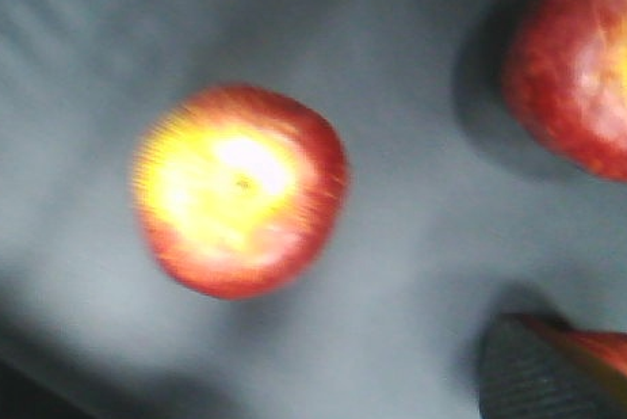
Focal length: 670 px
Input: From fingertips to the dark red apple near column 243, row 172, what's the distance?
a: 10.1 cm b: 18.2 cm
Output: a
